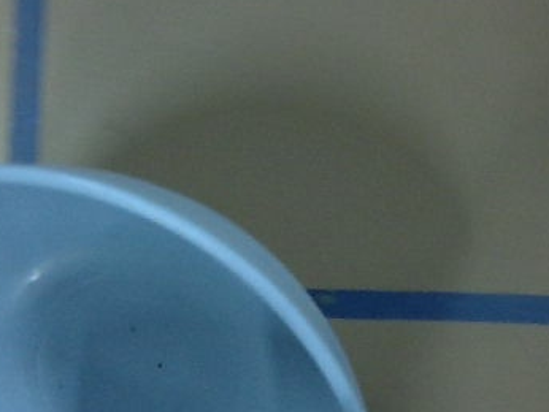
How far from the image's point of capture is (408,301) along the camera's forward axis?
0.246 metres

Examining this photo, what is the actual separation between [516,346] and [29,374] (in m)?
0.153

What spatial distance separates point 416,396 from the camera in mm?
252

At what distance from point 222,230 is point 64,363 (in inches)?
2.55

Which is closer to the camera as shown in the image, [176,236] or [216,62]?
[176,236]

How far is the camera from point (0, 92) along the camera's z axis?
0.242 meters

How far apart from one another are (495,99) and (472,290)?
64mm

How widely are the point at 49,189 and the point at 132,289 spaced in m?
0.038

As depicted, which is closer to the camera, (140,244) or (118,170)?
(140,244)

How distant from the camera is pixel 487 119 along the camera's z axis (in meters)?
0.233

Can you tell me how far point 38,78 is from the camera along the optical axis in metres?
0.240

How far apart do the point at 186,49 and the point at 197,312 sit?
0.085 metres

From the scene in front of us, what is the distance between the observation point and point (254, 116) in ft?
0.780

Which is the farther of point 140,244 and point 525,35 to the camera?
point 525,35

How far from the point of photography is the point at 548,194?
236 millimetres

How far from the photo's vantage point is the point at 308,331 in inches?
6.07

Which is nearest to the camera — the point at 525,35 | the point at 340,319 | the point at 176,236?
the point at 176,236

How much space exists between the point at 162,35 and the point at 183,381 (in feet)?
0.347

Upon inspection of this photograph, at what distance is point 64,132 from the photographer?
0.796ft

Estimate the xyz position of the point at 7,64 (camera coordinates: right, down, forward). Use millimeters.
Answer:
(-84, -45, 240)

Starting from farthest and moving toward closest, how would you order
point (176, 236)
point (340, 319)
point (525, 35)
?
1. point (340, 319)
2. point (525, 35)
3. point (176, 236)

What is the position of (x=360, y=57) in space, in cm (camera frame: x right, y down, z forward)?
(2.7, -4.6, 23.2)

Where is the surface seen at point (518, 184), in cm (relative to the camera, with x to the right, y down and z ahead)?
(7.9, -0.7, 23.6)
